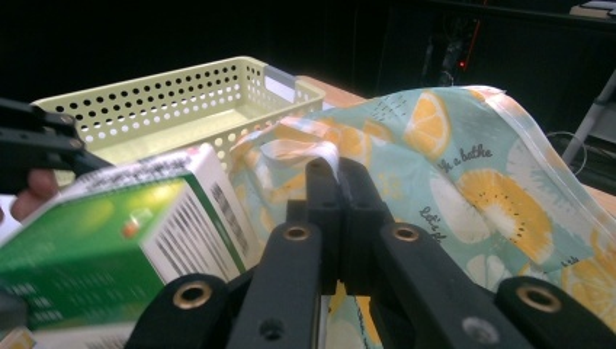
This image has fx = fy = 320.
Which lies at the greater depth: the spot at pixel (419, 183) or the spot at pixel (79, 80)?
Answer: the spot at pixel (79, 80)
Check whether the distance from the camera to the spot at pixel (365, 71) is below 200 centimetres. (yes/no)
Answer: yes
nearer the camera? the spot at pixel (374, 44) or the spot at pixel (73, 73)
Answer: the spot at pixel (73, 73)
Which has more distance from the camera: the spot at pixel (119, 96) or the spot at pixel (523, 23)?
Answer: the spot at pixel (523, 23)
